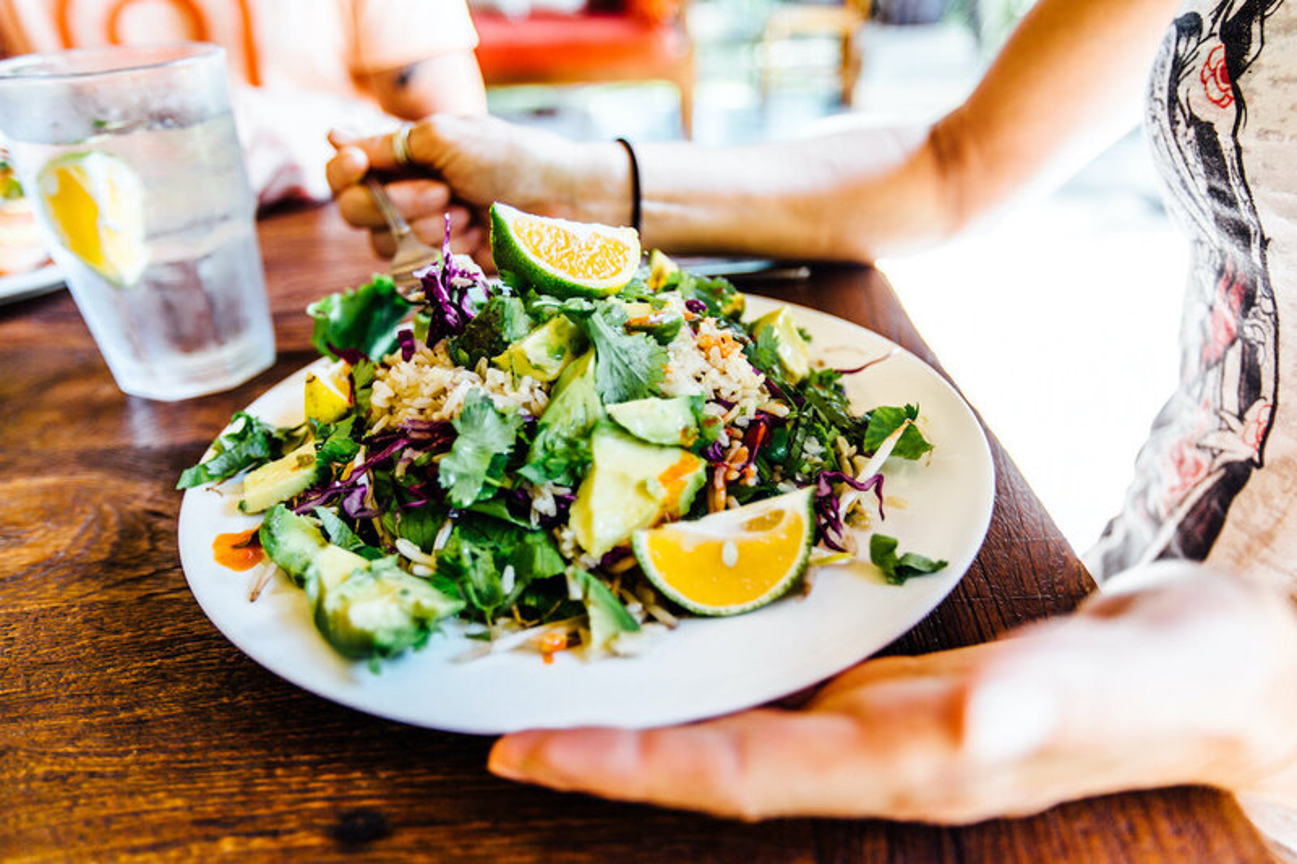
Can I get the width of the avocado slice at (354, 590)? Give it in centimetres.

Approximately 2.8 centimetres

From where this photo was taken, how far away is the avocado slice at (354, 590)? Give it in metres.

Approximately 0.273 metres

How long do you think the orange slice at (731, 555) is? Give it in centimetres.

Approximately 5.3 centimetres

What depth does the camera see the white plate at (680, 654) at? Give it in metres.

Approximately 0.264 metres

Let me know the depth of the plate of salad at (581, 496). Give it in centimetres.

Approximately 31.0 centimetres

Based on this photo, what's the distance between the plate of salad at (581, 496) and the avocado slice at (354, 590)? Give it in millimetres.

Approximately 77 millimetres

